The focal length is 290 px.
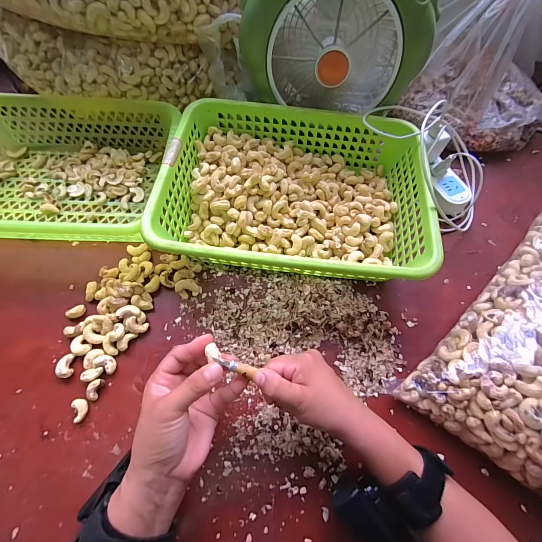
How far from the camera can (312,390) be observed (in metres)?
0.26

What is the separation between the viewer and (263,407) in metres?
0.34

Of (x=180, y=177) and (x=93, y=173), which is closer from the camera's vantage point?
(x=180, y=177)

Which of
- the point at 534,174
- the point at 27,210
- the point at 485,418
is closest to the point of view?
the point at 485,418

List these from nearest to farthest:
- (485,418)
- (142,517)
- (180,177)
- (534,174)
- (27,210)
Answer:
(142,517) → (485,418) → (180,177) → (27,210) → (534,174)

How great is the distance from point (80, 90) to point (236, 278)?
37.8 centimetres

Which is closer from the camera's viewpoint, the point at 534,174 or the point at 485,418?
the point at 485,418

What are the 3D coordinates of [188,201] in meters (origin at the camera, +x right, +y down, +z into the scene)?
(-0.119, -0.101, 0.417)

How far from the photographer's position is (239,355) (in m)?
0.36

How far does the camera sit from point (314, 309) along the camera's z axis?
1.231ft

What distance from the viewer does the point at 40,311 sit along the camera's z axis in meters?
0.38

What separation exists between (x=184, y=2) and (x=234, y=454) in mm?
566

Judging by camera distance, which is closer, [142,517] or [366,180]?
[142,517]

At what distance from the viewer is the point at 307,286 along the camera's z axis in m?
0.39

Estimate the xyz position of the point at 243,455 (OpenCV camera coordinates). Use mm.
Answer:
(-28, 199, 318)

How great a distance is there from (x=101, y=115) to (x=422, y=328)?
581 mm

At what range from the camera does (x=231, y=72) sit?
1.558 ft

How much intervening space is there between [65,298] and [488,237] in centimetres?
62.8

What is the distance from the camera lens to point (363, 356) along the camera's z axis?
0.36 metres

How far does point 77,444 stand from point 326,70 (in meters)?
0.56

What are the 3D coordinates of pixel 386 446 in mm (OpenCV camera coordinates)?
(102, 153, 253)

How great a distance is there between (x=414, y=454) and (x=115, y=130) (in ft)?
1.95

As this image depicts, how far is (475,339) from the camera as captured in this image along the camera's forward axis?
316 millimetres
